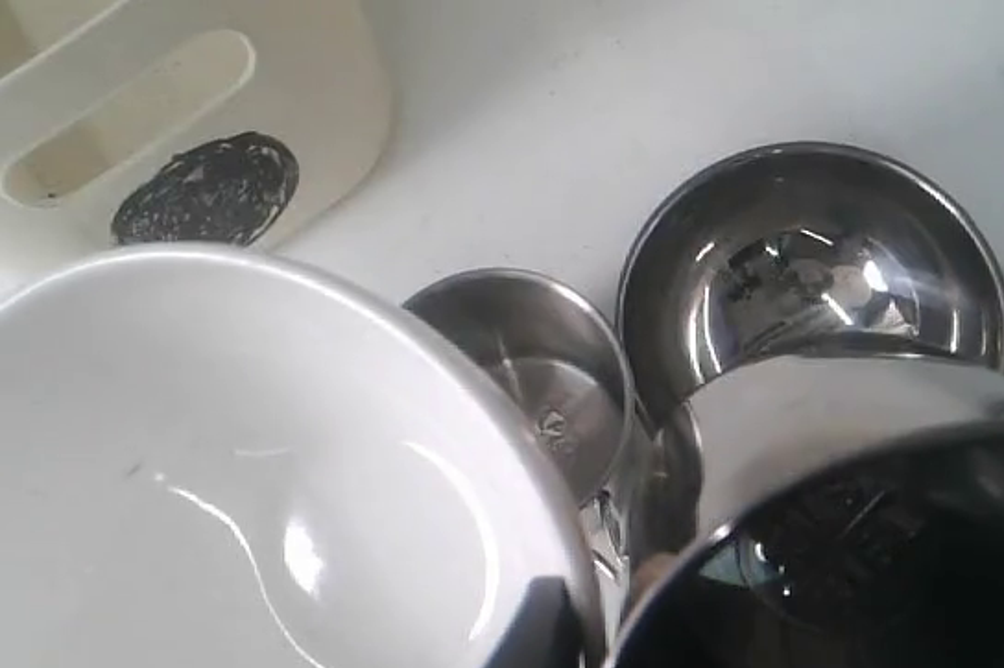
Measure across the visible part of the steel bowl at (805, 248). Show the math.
Actual size ≈ 11.3 cm
Edges: (620, 300), (985, 244)
Size in pixels = √((985 - 620)² + (300 - 244)²) = 369 px
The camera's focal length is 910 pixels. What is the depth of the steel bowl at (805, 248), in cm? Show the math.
Distance = focal length · actual size / size in pixels = 910 · 11.3 / 369 = 27.9 cm
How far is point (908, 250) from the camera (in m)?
0.293
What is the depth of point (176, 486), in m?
0.156
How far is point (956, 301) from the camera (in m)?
0.285
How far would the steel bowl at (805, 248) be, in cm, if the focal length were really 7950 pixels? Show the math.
Distance = focal length · actual size / size in pixels = 7950 · 11.3 / 369 = 243.5 cm
